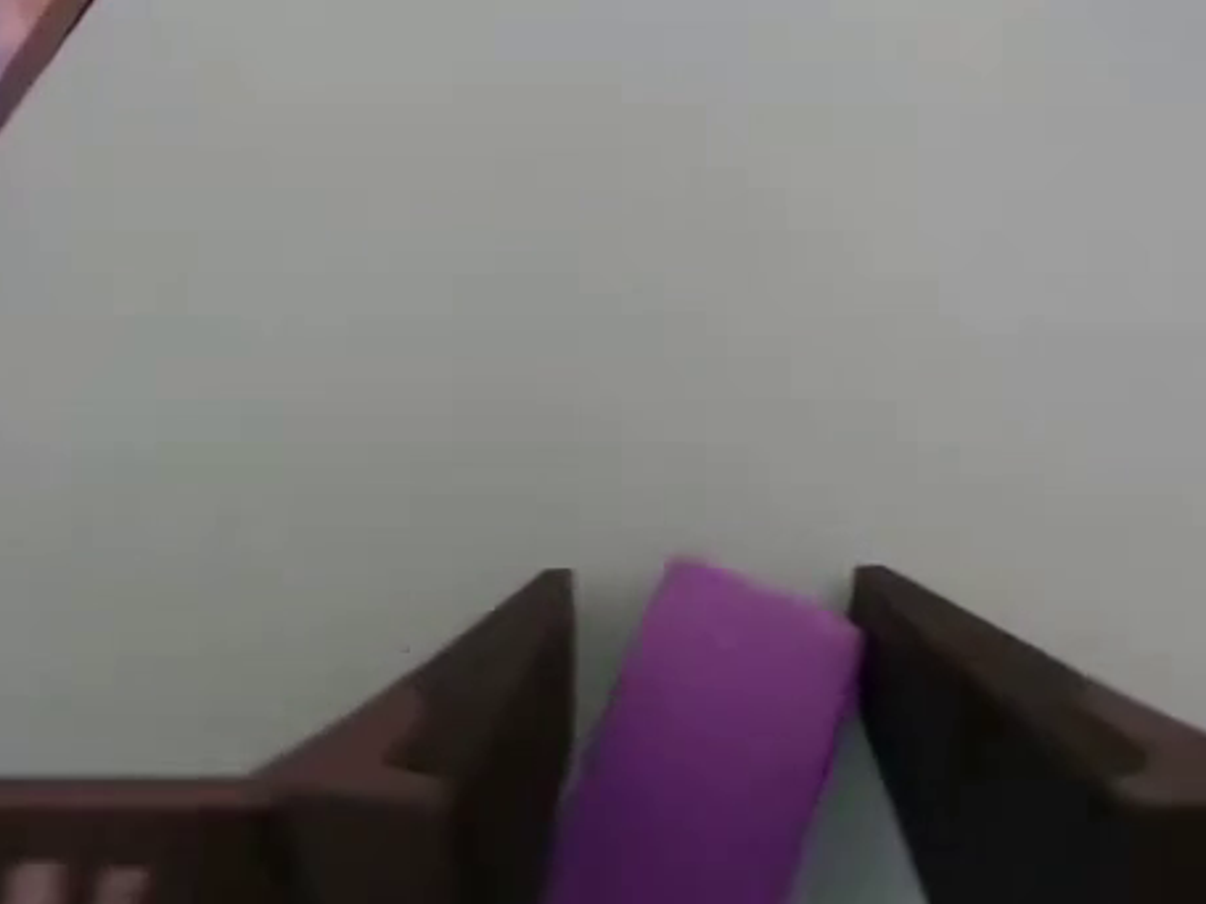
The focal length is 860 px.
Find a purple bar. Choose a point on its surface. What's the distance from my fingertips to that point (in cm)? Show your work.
Where the fingertips would meet: at (708, 602), depth: about 10.9 cm
Purple bar: at (707, 730), depth: about 8.5 cm
Forward = object depth - fingertip depth = 8.5 - 10.9 = -2.4 cm
Right of the fingertips: about -0.2 cm
Down from the fingertips: about 0.9 cm
Distance = sqrt(forward^2 + right^2 + down^2) = sqrt((-2.4)^2 + (-0.2)^2 + 0.9^2) = 2.6 cm
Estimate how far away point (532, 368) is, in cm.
11.7
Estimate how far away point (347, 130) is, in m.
0.127
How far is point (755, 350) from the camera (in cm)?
11.9
